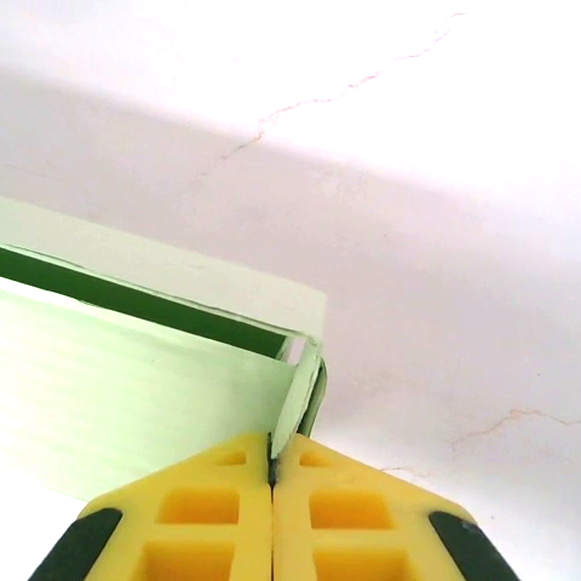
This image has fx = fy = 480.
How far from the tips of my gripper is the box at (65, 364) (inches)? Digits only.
1.8
